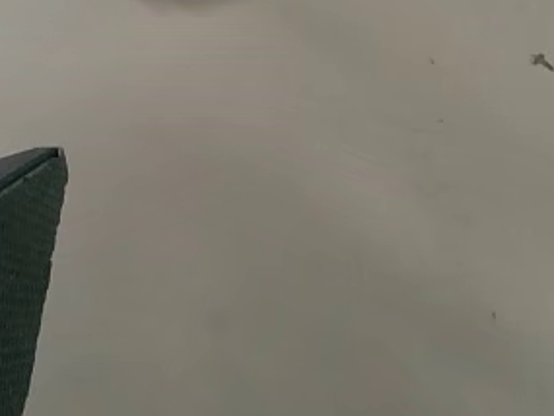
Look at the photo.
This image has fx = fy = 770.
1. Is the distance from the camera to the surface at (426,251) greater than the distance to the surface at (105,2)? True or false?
False.
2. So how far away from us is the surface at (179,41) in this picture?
215 mm from the camera.
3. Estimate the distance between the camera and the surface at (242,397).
Around 145 mm.
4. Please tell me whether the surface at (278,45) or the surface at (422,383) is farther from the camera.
The surface at (278,45), by depth.
